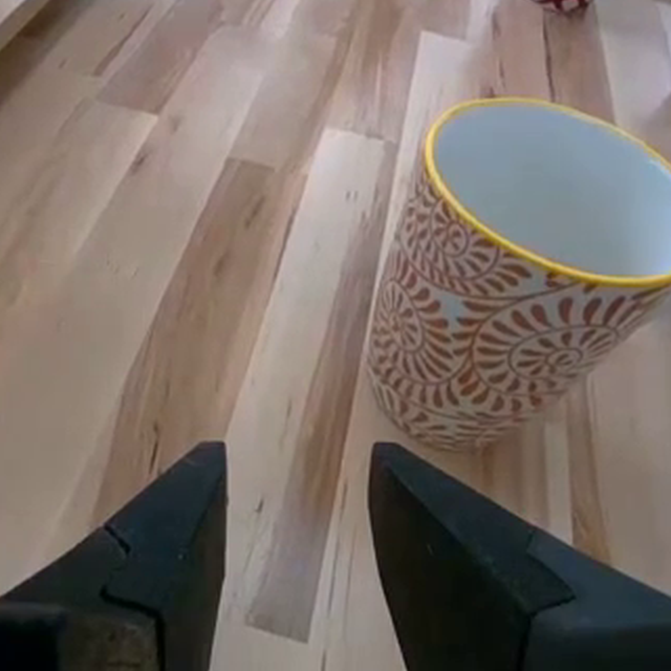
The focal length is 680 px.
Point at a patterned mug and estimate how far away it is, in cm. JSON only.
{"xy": [525, 267], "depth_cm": 17.9}
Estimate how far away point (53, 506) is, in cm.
23.0
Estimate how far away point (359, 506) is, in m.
0.244
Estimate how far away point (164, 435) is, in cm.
25.3
